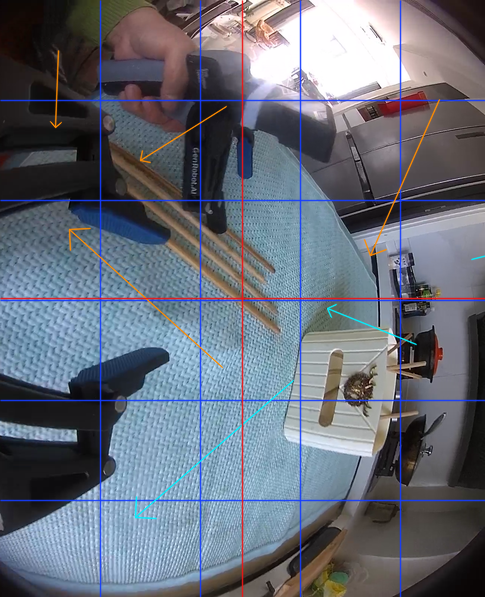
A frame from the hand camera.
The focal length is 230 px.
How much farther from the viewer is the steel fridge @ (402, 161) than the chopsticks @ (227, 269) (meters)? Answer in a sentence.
From the viewpoint, the steel fridge @ (402, 161) is farther than the chopsticks @ (227, 269) by approximately 0.496 metres.
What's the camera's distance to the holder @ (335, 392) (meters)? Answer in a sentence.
The z-distance from the camera to the holder @ (335, 392) is 0.233 metres.
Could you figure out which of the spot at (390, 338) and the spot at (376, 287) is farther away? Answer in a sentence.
Of the two, the spot at (390, 338) and the spot at (376, 287), the farther is the spot at (376, 287).
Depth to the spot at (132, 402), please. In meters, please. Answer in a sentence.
Along the camera's viewing axis, the spot at (132, 402) is 0.147 metres out.
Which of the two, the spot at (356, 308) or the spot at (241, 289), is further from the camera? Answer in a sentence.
Between the spot at (356, 308) and the spot at (241, 289), the object deeper in the scene is the spot at (356, 308).
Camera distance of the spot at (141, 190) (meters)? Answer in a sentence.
From the viewpoint of this photo, the spot at (141, 190) is 0.171 metres away.
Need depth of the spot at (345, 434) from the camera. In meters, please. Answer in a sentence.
In camera coordinates, the spot at (345, 434) has a depth of 0.196 metres.
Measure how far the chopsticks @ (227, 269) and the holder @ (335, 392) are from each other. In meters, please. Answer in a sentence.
The chopsticks @ (227, 269) and the holder @ (335, 392) are 0.191 metres apart.
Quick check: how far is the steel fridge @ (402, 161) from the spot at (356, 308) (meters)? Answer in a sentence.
The distance from the steel fridge @ (402, 161) to the spot at (356, 308) is 0.886 metres.
